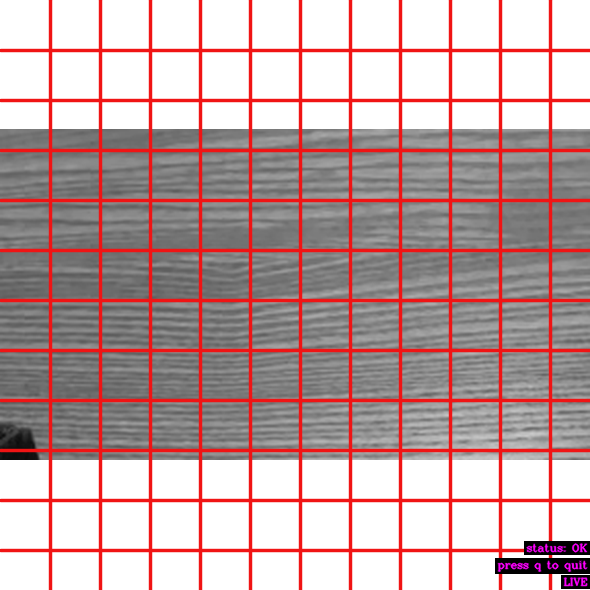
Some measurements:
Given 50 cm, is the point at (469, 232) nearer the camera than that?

yes

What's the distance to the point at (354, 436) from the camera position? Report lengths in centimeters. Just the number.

23.6

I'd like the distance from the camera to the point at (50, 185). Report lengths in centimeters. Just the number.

34.2

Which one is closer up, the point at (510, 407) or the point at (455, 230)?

point at (510, 407)

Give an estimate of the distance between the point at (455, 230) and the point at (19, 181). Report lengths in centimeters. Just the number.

22.6

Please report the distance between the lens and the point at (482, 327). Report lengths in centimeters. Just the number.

24.3

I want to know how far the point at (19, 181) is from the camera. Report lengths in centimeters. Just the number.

35.1

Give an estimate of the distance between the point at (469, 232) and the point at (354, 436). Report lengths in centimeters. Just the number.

9.3

